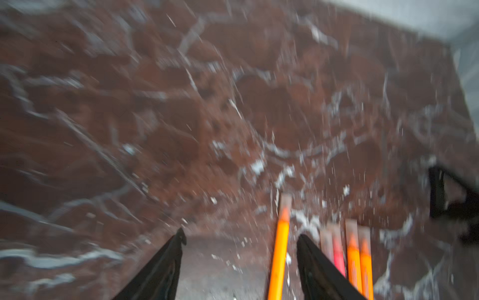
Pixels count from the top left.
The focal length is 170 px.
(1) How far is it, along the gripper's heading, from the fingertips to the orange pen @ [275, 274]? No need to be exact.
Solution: approximately 6 centimeters
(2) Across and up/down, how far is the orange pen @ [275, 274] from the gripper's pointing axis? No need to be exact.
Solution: right by 5 centimeters and down by 14 centimeters
